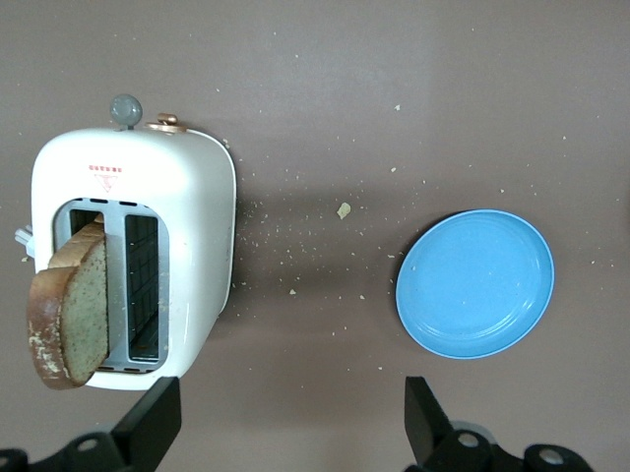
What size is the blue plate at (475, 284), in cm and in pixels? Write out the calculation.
Physical span ≈ 19.9 cm
Edge pixels: (417, 341), (532, 226)
Span in the image = √((532 − 417)² + (341 − 226)²) = 163 px
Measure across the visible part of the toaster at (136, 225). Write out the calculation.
Physical span ≈ 20.4 cm
Edge pixels: (89, 128), (198, 352)
Span in the image = √((198 − 89)² + (352 − 128)²) = 249 px
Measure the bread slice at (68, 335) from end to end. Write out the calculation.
Physical span ≈ 10.1 cm
Edge pixels: (65, 244), (70, 387)
Span in the image = √((70 − 65)² + (387 − 244)²) = 143 px
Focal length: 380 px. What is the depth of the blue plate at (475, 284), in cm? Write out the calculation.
Distance from the camera = focal length × physical span ÷ span in the image = 380 × 19.9 ÷ 163 = 46.4 cm
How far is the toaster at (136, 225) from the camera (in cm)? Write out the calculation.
Distance from the camera = focal length × physical span ÷ span in the image = 380 × 20.4 ÷ 249 = 31.1 cm
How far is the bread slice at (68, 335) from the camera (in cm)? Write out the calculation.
Distance from the camera = focal length × physical span ÷ span in the image = 380 × 10.1 ÷ 143 = 26.8 cm
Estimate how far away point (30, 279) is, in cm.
46.8
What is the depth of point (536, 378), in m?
0.536
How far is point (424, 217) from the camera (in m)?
0.466
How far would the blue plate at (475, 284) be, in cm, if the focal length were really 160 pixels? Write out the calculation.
Distance from the camera = focal length × physical span ÷ span in the image = 160 × 19.9 ÷ 163 = 19.5 cm
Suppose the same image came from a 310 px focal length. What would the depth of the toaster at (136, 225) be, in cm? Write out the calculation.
Distance from the camera = focal length × physical span ÷ span in the image = 310 × 20.4 ÷ 249 = 25.4 cm
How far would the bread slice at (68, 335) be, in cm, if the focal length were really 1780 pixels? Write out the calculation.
Distance from the camera = focal length × physical span ÷ span in the image = 1780 × 10.1 ÷ 143 = 125.7 cm
